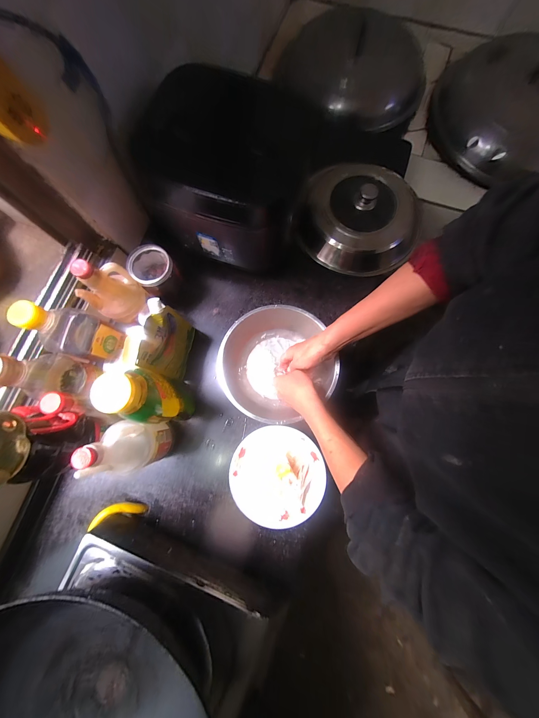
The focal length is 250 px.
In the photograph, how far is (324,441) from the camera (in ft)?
1.172

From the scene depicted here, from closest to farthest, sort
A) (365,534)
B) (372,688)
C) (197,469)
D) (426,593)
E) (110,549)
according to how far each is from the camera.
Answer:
(426,593) < (365,534) < (110,549) < (197,469) < (372,688)

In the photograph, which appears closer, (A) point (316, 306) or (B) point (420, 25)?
(A) point (316, 306)

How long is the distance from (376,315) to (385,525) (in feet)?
0.907

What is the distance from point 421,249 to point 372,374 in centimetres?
39.8

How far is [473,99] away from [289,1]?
25.96 inches

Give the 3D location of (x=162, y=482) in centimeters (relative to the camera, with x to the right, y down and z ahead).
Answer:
(-22.3, 25.7, 51.5)

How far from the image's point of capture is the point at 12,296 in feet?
1.591

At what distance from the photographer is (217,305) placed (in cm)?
58.4

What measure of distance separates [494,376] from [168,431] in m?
0.493

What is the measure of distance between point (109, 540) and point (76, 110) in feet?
2.020

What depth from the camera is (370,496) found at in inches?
11.37

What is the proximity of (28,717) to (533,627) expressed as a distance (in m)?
0.563

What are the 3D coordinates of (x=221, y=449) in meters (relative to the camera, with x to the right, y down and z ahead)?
(-0.101, 0.193, 0.526)

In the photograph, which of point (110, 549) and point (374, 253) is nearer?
point (110, 549)

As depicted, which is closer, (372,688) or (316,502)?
(316,502)

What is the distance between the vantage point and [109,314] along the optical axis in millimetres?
444

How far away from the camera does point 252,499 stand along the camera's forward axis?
1.577ft

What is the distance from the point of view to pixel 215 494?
0.501m

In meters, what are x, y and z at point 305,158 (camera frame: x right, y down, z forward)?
(0.077, -0.424, 0.521)

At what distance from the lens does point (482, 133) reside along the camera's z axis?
26.52 inches

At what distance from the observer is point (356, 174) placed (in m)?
0.597

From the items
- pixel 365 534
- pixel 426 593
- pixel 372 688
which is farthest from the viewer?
pixel 372 688
